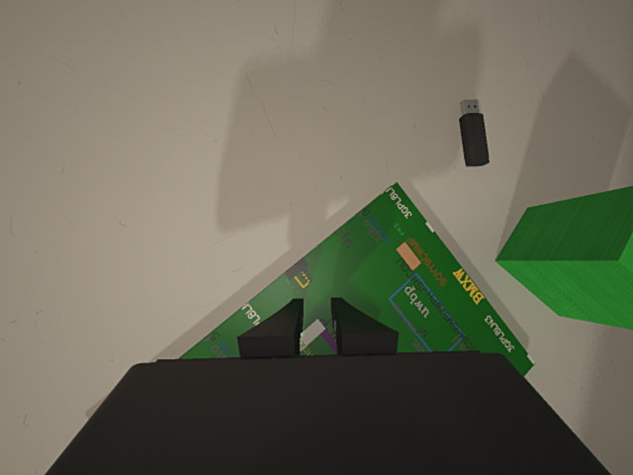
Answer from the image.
Q1. whether the plug at [473, 134] is farther from the viewer than the block at [578, 256]
A1. yes

Q2. The point at [187, 95]: less than 7 cm from camera?
A2. no

Q3. camera to the point at [504, 189] distance pls
Use cm.
A3. 20.7 cm

Q4. What's the camera's distance to the point at [614, 392]? Use cm.
A4. 20.9 cm

Q5. what's the gap in depth from the point at [315, 173] to the point at [630, 59]
Use cm.
A5. 6.4 cm

Q6. Does the point at [362, 102] or the point at [617, 57] sit farther from the camera?
A6. the point at [617, 57]

Q7. dist the block at [578, 256] to the plug at [473, 134]? Use cm.
A7. 10.3 cm

